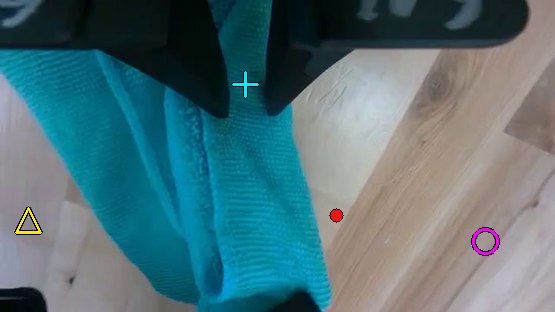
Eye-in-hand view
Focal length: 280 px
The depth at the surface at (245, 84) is 4.2 in.
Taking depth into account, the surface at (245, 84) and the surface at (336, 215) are 3.0 in apart.
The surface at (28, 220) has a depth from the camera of 5.6 in.
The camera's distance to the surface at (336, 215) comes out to 5.4 in.
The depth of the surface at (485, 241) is 5.4 in.
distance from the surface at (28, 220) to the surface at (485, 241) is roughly 9.1 in
